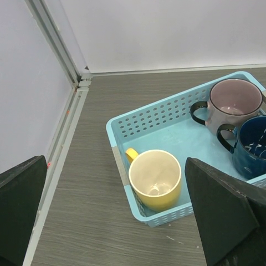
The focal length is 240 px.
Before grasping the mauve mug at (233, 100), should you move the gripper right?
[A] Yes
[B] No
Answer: [A] Yes
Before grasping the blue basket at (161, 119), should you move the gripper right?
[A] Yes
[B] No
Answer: [A] Yes
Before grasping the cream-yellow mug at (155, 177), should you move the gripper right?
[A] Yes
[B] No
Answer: [A] Yes
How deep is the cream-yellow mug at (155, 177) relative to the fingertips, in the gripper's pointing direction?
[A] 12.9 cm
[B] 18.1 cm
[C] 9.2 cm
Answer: [A] 12.9 cm
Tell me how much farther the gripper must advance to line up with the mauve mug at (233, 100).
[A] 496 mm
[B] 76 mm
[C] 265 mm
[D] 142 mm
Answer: [C] 265 mm
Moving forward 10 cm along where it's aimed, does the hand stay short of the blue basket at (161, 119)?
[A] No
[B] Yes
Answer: [B] Yes
